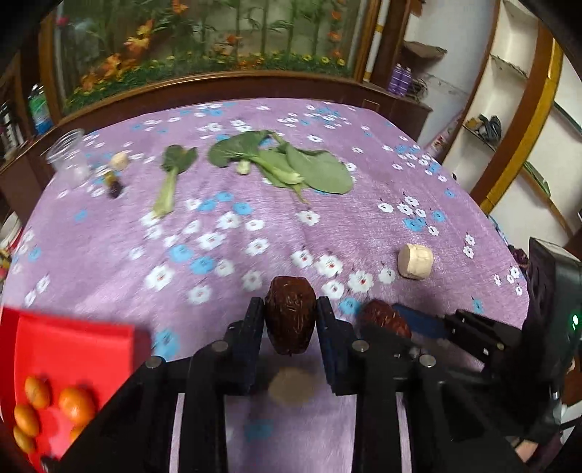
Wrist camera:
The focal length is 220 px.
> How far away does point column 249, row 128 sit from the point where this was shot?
37.3 centimeters
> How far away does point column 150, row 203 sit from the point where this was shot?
23.3 centimeters
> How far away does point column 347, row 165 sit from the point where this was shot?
33.5 centimeters
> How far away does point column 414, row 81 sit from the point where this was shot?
105.0 centimeters
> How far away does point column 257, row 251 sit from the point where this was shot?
21.2 centimeters
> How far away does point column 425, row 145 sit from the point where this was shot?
133.0 centimeters
